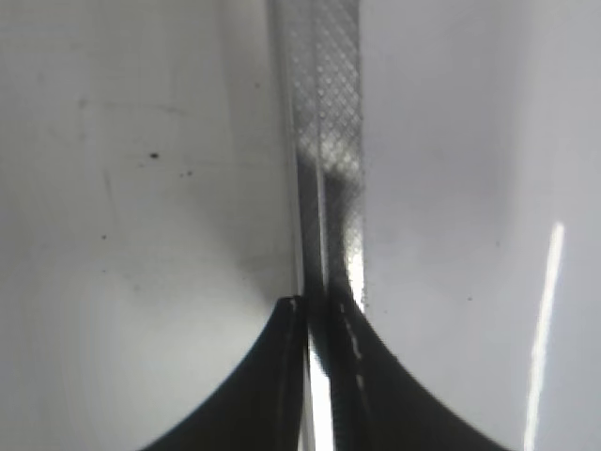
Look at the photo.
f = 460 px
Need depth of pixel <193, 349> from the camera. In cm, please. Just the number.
12.4

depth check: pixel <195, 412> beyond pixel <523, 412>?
No.

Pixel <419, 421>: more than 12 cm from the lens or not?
No.

